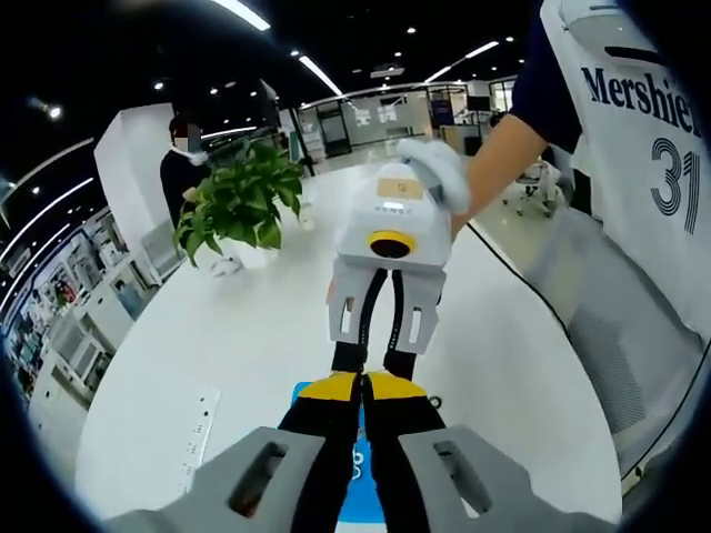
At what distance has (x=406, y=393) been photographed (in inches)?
3.45

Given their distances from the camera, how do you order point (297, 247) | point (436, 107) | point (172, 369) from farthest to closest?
point (436, 107), point (297, 247), point (172, 369)

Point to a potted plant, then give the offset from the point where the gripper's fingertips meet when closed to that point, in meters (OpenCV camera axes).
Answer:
(239, 204), offset (-0.282, -0.207, 0.362)

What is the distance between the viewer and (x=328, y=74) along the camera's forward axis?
399.0cm

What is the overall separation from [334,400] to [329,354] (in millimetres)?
286

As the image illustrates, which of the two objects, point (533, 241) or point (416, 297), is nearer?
point (416, 297)

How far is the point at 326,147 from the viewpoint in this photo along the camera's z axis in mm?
5880

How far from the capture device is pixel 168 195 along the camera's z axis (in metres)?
0.987

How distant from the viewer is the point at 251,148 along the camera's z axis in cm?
51.8

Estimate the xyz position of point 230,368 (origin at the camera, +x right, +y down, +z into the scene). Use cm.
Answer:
(-23.9, 18.2, 35.8)

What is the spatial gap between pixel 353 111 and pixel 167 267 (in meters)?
5.749

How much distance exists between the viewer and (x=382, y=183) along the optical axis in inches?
4.99

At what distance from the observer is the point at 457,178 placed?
0.124 m

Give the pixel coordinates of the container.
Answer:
[366, 493]

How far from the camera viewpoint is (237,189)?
48.4cm

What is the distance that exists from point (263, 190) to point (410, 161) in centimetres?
44.4

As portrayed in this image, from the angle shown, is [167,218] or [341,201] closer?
[341,201]

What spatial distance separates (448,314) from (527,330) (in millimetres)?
139

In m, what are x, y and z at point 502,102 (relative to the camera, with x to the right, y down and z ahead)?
(3.721, -4.362, 4.157)
